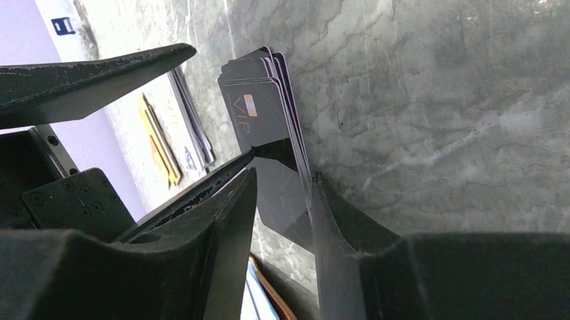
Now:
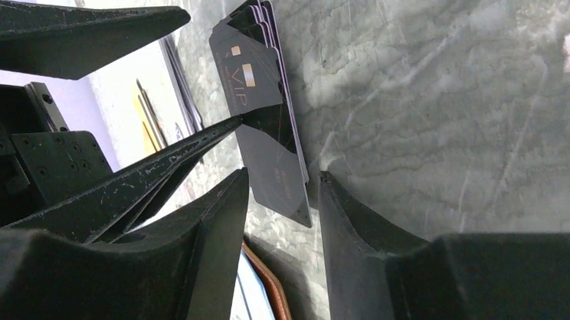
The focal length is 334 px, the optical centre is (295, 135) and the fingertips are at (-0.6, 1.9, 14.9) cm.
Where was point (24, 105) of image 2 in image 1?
[29, 150]
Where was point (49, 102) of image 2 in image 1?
[55, 144]
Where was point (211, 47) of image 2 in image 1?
[220, 83]
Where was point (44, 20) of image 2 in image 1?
[46, 82]
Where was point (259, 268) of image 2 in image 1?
[271, 295]
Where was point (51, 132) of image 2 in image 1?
[61, 179]
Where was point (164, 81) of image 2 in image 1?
[172, 106]
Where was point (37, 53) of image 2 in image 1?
[41, 110]
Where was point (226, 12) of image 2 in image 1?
[235, 54]
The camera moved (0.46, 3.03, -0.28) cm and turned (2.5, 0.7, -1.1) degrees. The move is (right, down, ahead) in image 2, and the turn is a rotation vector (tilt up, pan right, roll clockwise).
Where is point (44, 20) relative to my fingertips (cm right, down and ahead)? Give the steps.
Match in image 1: (46, 82)
Lens distortion: small
Without the rotation = (46, 82) rotated by (-2.5, -0.7, 1.1) degrees = (42, 92)
Shift in y = 92 - 20 = 72 px
Pixels from centre = 92 - 135 = -43 px
Depth = (focal length × move down - pixels from centre × move ahead) / shift = (334 × 3.03 - (-43) × (-0.28)) / 72 = (1012.02 - 12.04) / 72 = 999.98 / 72 = 13.9 cm
Right of the camera ≈ -10.6 cm
Down from the camera ≈ -4.9 cm
From the fingertips = (right, down, depth) - fingertips = (-10.6, -4.9, 13.9) - (-0.6, 1.9, 14.9) = (-10.0, -6.8, -1.0) cm
Between the fingers? no
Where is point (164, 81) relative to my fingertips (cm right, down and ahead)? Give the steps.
Match in image 1: (172, 106)
Lens distortion: small
Without the rotation = (172, 106) rotated by (-2.5, -0.7, 1.1) degrees = (168, 118)
Shift in y = 118 - 81 = 37 px
Pixels from centre = 118 - 135 = -17 px
Depth = (focal length × move down - pixels from centre × move ahead) / shift = (334 × 3.03 - (-17) × (-0.28)) / 37 = (1012.02 - 4.76) / 37 = 1007.26 / 37 = 27.2 cm
Right of the camera = (x - centre x) × depth / focal length = (164 - 295) × 27.2 / 334 = -10.7 cm
Down from the camera = (y - centre y) × depth / focal length = (81 - 135) × 27.2 / 334 = -4.4 cm
From the fingertips = (right, down, depth) - fingertips = (-10.7, -4.4, 27.2) - (-0.6, 1.9, 14.9) = (-10.1, -6.3, 12.3) cm
Between the fingers? no
